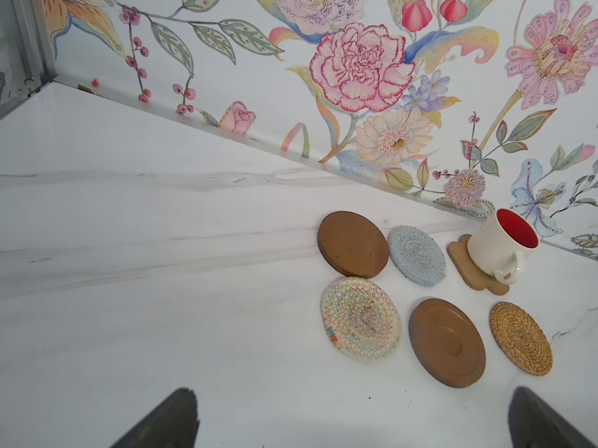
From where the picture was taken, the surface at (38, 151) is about 42cm away.
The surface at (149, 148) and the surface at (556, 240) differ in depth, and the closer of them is the surface at (149, 148).
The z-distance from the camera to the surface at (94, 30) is 50cm.
